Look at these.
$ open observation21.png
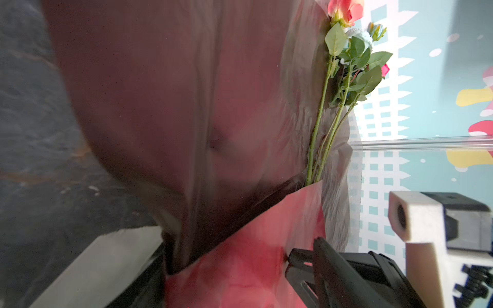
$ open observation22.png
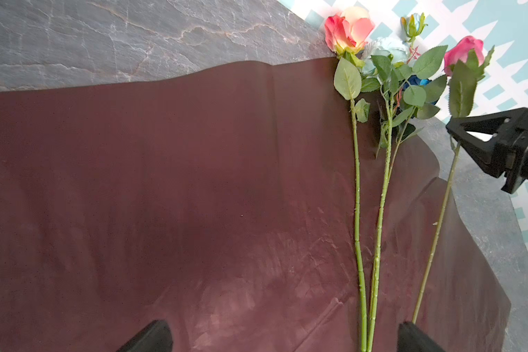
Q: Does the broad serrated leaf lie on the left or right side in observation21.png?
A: Right.
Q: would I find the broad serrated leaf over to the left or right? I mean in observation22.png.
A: Right.
